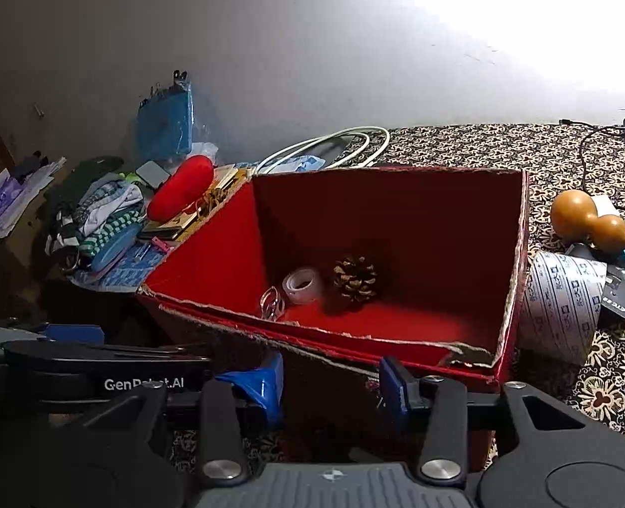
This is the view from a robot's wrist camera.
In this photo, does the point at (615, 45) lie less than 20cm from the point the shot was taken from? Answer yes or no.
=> No.
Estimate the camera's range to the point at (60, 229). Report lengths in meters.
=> 0.679m.
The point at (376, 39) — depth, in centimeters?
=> 59.2cm.
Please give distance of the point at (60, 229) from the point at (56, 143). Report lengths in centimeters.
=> 99.4cm.
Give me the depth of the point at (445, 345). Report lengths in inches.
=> 6.2in.
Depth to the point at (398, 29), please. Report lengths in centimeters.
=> 56.0cm.
